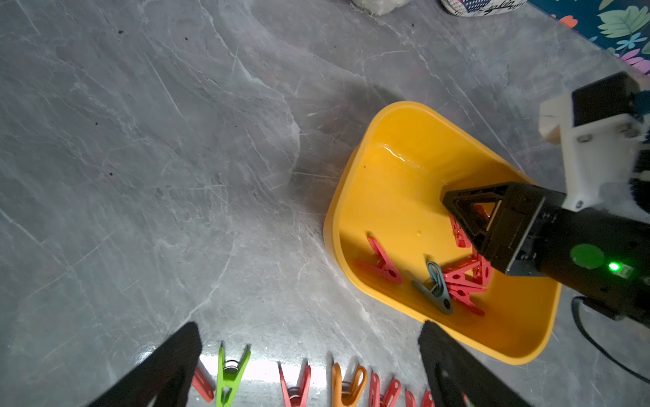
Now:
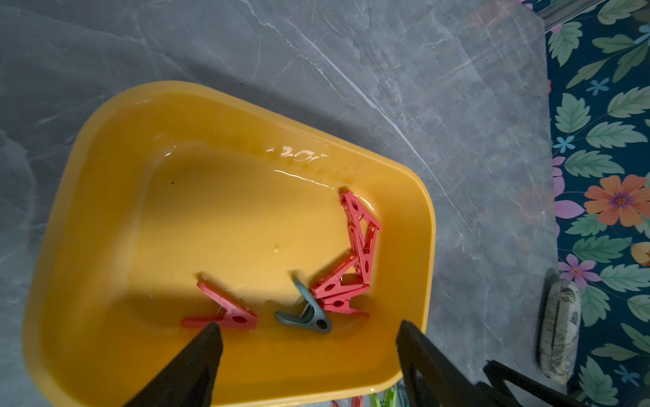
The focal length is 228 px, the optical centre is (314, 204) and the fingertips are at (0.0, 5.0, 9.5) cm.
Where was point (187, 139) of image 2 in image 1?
[380, 140]
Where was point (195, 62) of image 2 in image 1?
[389, 93]
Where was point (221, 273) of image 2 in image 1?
[380, 236]
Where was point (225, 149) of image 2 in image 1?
[398, 151]
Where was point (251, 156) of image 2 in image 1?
[410, 161]
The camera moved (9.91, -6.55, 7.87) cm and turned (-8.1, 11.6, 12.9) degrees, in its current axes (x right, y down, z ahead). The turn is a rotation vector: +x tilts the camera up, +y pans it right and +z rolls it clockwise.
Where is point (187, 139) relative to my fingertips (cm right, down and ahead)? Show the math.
Same point in image 1: (380, 140)
Lens distortion: small
With the camera's turn undone = (380, 140) rotated by (8.1, -11.6, -12.9) degrees = (315, 98)
Shift in x = 315 - 187 = 128 px
Pixels from centre = 315 - 314 = 1 px
Depth = (focal length · move right - pixels from centre · move ahead) / shift = (228 · 9.91 - 1 · 7.87) / 128 = (2259.48 - 7.87) / 128 = 2251.61 / 128 = 17.6 cm
Right of the camera ≈ -9.8 cm
Down from the camera ≈ -4.7 cm
From the fingertips = (right, down, depth) - fingertips = (-9.8, -4.7, 17.6) - (0.0, 5.0, 9.5) = (-9.8, -9.7, 8.1) cm
Would closing now pinch that exact spot? no
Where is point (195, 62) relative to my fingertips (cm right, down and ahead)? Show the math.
Same point in image 1: (389, 93)
Lens distortion: small
With the camera's turn undone = (389, 93) rotated by (8.1, -11.6, -12.9) degrees = (314, 45)
Shift in x = 314 - 195 = 119 px
Pixels from centre = 314 - 314 = 0 px
Depth = (focal length · move right - pixels from centre · move ahead) / shift = (228 · 9.91 - 0 · 7.87) / 119 = (2259.48 - 0) / 119 = 2259.48 / 119 = 19.0 cm
Right of the camera ≈ -9.9 cm
Down from the camera ≈ -11.1 cm
From the fingertips = (right, down, depth) - fingertips = (-9.9, -11.1, 19.0) - (0.0, 5.0, 9.5) = (-9.9, -16.1, 9.5) cm
Would closing now pinch that exact spot? no
